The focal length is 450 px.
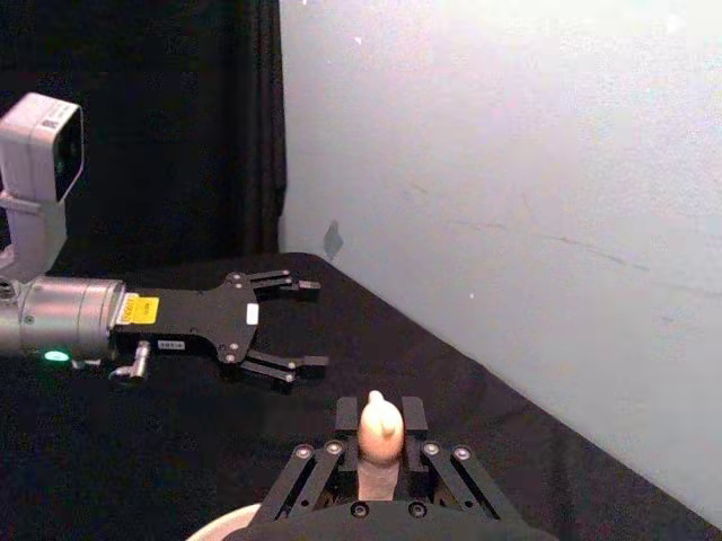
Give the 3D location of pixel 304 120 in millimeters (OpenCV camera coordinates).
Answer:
(-102, -282, 827)

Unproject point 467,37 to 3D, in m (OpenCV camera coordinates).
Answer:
(0.119, -0.255, 0.482)

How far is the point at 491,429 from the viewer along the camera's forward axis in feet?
1.39

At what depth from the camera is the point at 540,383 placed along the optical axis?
1.537 ft

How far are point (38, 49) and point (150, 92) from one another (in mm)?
172

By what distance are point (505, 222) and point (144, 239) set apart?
0.73 meters

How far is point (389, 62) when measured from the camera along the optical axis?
1.963 feet

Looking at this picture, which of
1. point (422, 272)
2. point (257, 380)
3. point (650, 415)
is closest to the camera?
point (257, 380)

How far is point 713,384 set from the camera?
336mm

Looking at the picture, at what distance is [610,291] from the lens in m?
0.39

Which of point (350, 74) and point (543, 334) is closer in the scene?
point (543, 334)

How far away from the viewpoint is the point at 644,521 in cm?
33.9

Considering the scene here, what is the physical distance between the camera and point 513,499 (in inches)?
13.76

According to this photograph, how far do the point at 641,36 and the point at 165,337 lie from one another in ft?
1.38

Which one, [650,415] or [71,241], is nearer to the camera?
[650,415]

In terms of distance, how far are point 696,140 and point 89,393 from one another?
0.57 m

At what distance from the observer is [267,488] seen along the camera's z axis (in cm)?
34.6

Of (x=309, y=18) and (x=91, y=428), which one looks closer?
(x=91, y=428)

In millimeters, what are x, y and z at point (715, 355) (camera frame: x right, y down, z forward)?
(269, 64, 332)

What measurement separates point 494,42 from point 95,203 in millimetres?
755

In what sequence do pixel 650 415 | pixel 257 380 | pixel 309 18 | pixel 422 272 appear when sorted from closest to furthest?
1. pixel 257 380
2. pixel 650 415
3. pixel 422 272
4. pixel 309 18

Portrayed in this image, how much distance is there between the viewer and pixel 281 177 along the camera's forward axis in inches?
36.45

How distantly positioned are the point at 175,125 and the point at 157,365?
0.55 metres
